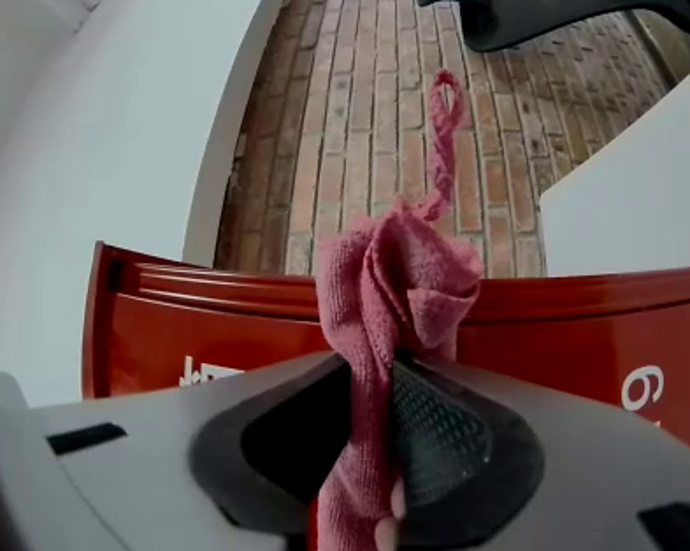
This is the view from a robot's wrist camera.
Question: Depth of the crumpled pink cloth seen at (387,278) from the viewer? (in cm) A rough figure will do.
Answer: 10 cm or so.

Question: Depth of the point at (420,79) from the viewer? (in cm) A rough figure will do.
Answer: 51 cm or so.

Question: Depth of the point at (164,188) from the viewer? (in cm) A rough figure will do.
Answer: 46 cm or so.

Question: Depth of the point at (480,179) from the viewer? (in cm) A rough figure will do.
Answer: 48 cm or so.

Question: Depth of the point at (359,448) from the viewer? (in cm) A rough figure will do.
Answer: 11 cm or so.

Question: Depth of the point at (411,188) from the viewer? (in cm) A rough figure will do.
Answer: 50 cm or so.

